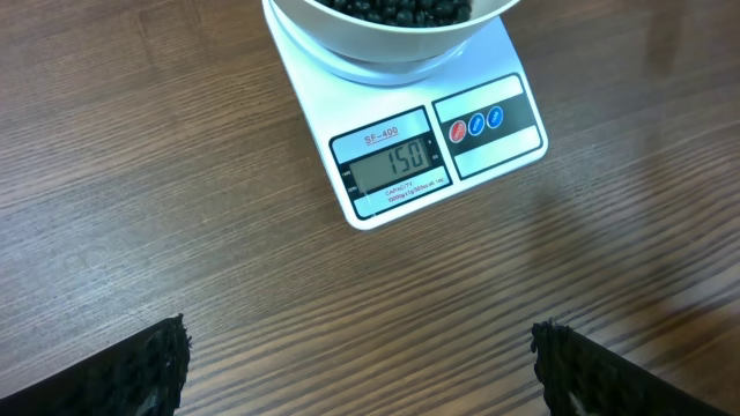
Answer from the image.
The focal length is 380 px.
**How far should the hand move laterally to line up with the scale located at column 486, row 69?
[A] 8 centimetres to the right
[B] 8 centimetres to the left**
A

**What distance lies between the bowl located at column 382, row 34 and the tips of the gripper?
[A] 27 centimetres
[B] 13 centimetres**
B

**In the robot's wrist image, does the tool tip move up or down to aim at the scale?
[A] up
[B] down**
A

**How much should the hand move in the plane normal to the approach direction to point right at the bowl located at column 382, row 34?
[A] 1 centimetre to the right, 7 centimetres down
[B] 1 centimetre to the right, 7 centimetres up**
B

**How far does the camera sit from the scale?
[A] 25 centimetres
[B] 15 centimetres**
A

